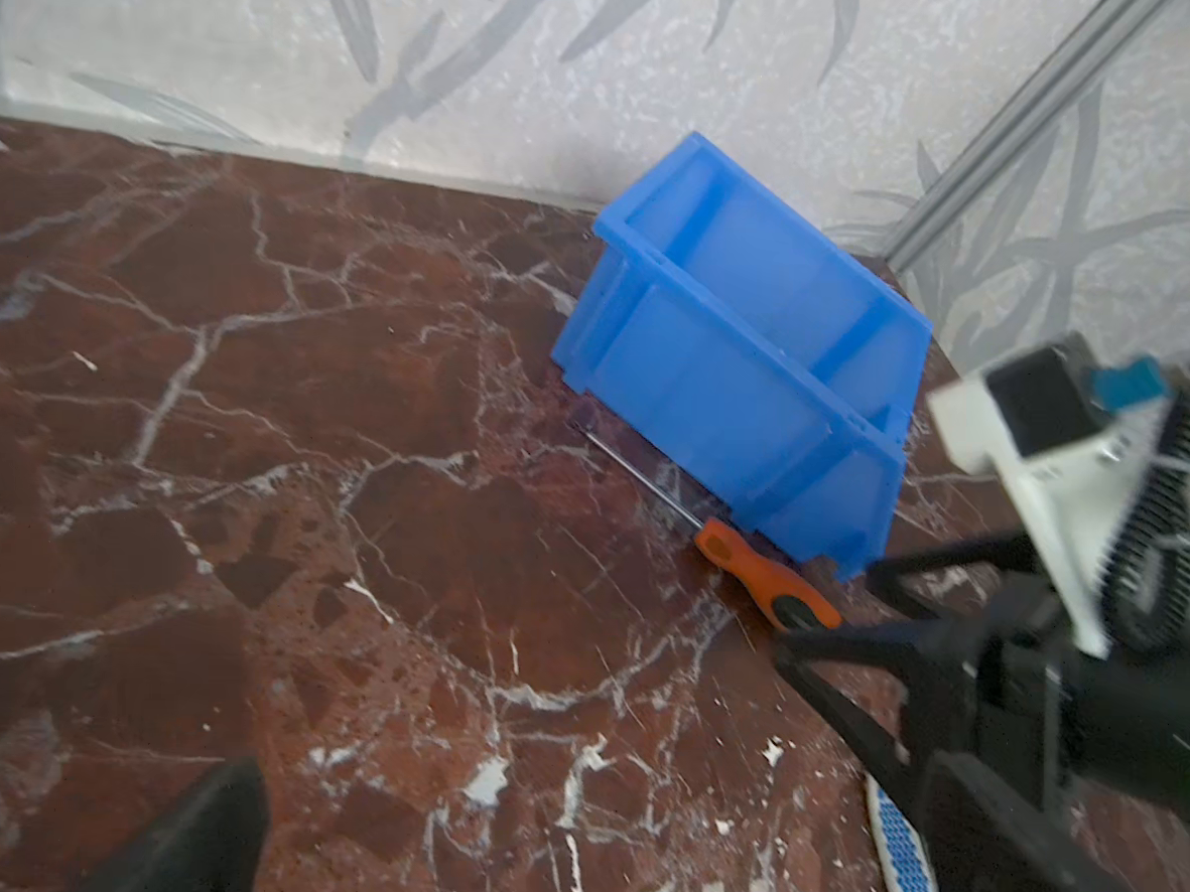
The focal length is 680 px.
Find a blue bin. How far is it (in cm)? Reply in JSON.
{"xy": [733, 335], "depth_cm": 36.0}
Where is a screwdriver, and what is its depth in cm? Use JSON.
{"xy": [787, 596], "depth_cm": 38.7}
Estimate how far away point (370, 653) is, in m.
0.30
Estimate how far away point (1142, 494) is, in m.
0.20
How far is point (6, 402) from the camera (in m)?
0.29
